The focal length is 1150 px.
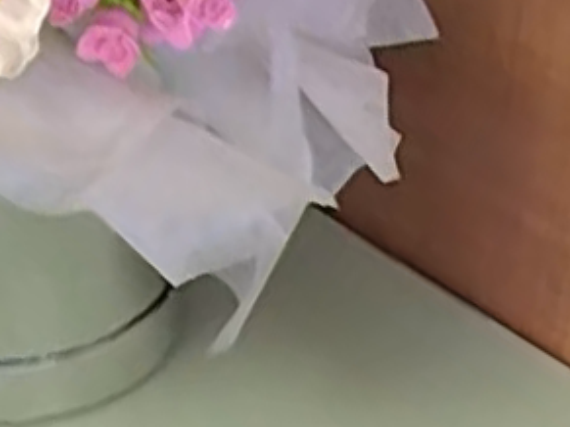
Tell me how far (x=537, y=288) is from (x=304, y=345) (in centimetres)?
13.1

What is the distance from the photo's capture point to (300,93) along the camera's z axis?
0.41 metres

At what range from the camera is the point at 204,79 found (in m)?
0.44

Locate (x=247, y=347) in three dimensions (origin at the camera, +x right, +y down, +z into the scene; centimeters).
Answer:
(-2.0, 7.1, 60.9)

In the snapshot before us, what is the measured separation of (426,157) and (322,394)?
146 millimetres

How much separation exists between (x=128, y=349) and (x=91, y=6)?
0.684ft

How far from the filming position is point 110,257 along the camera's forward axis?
56.4 centimetres

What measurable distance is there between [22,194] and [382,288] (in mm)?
313

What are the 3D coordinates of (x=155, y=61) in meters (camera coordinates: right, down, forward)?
(-0.049, -0.057, 0.439)

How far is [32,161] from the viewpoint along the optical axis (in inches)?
15.22

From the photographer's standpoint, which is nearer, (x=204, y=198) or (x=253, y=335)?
(x=204, y=198)

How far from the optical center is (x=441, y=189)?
0.64m

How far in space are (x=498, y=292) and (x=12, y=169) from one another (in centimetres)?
30.7

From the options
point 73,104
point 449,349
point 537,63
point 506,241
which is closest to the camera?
point 73,104

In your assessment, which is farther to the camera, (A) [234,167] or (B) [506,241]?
(B) [506,241]

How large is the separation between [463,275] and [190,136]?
0.903ft

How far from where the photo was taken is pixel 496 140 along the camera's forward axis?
1.940ft

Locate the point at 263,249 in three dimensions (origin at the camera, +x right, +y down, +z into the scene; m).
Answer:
(-0.008, 0.014, 0.436)

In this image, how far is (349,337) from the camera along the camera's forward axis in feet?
2.15

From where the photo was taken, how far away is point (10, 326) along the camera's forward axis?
57.3 centimetres

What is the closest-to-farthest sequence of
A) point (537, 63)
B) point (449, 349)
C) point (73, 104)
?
point (73, 104) < point (537, 63) < point (449, 349)

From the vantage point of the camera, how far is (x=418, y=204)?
0.65 metres
